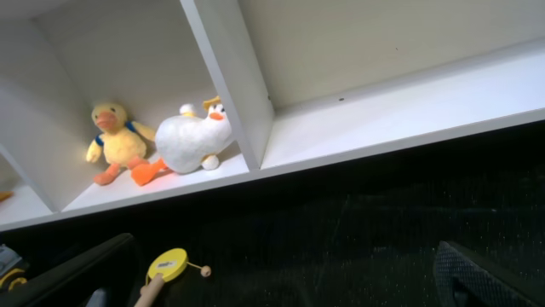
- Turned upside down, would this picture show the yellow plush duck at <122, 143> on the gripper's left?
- No
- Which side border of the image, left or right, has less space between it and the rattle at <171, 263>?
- Left
